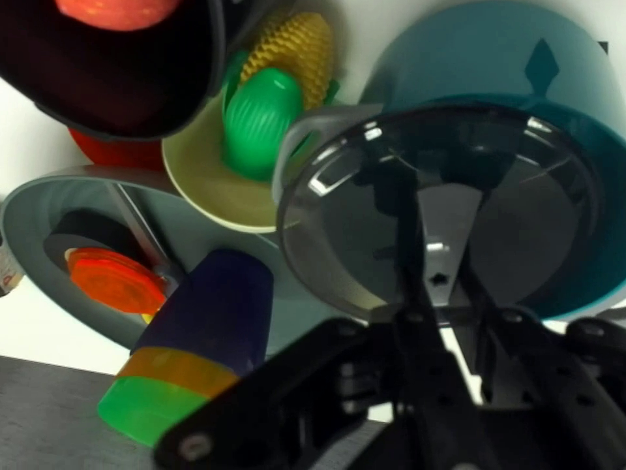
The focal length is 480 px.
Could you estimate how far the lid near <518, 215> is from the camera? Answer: ~15.5 cm
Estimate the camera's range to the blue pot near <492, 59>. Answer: ~14.3 cm
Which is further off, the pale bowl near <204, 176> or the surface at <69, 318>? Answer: The surface at <69, 318>
